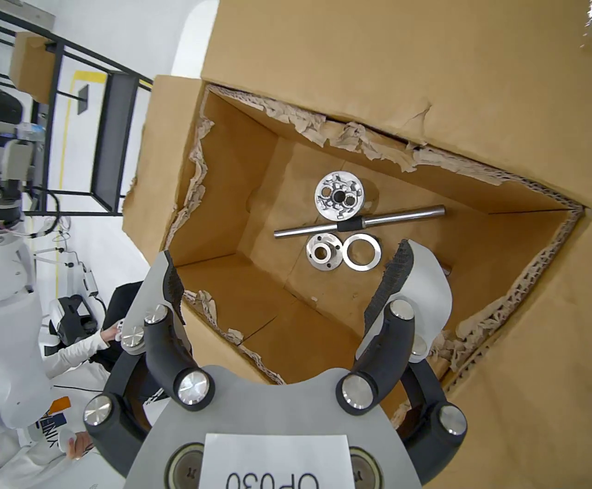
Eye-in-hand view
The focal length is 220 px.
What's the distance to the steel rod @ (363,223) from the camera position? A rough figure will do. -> approximately 0.29 m
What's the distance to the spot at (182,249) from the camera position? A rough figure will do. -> approximately 0.30 m
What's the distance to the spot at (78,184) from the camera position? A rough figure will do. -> approximately 2.32 m
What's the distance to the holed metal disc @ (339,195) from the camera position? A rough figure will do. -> approximately 0.26 m
